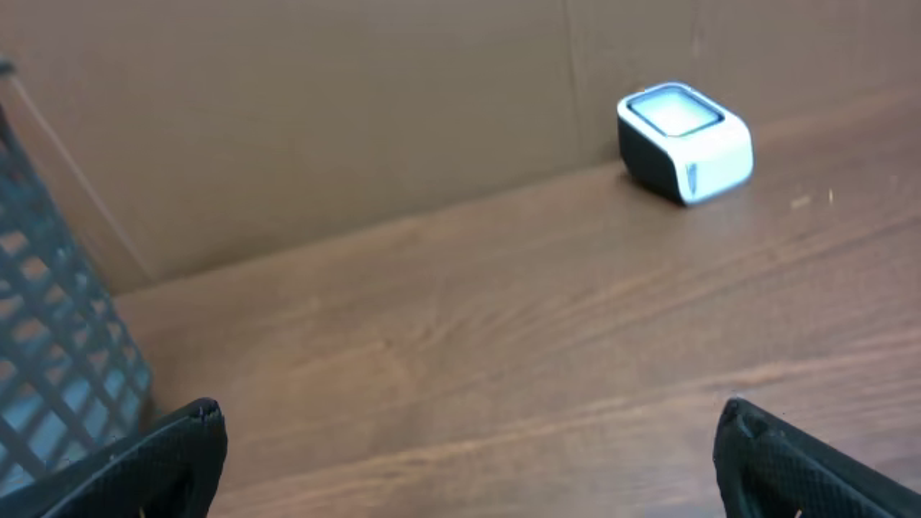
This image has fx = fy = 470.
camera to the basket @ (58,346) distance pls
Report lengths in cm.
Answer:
27.9
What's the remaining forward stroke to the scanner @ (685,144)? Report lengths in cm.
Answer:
38.0
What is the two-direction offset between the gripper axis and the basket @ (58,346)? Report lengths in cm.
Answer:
24.3 left and 9.7 down
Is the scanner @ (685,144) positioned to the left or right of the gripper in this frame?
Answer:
right
